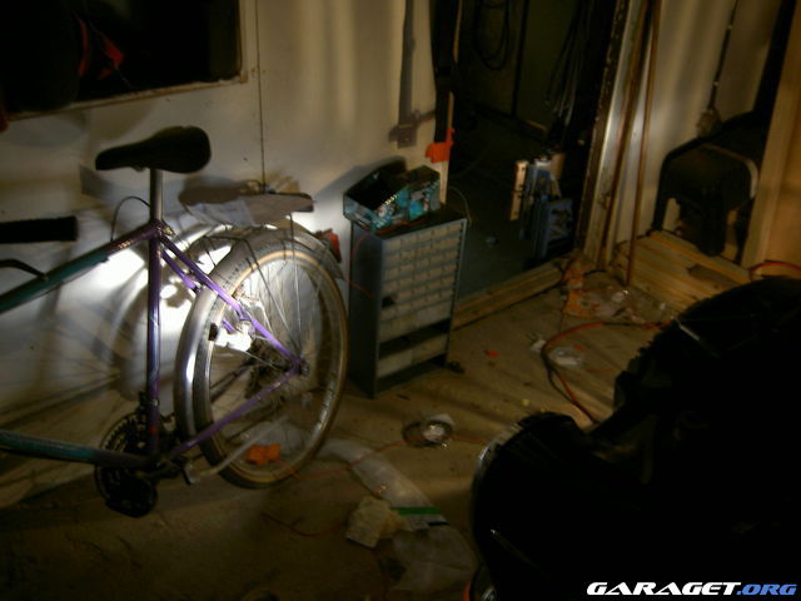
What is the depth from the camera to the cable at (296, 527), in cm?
200.5
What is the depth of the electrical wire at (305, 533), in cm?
200.5
